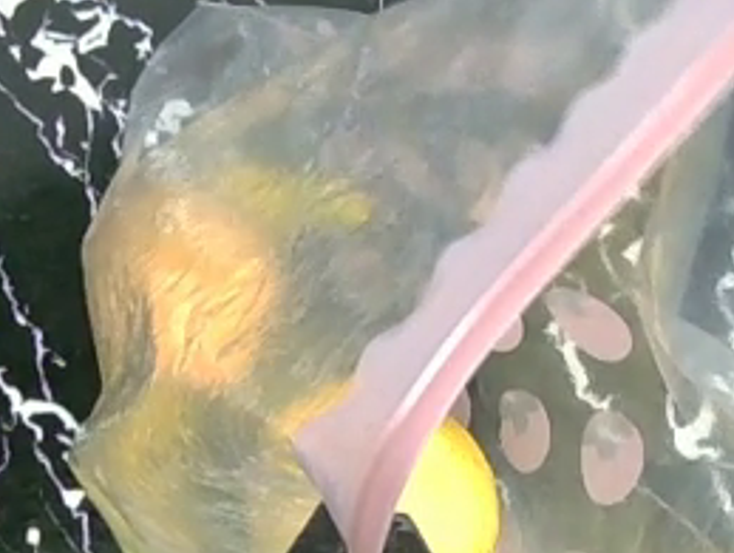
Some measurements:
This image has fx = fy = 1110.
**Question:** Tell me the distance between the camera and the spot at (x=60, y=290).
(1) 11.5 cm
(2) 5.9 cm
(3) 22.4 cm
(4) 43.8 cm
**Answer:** (4)

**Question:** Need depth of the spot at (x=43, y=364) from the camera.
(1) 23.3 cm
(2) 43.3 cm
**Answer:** (2)

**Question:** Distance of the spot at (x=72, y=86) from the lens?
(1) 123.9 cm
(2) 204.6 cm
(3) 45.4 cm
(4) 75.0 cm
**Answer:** (3)

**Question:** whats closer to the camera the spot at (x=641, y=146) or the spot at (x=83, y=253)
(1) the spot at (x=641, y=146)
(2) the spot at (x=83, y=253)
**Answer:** (1)

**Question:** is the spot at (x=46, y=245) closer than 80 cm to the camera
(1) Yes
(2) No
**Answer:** (1)

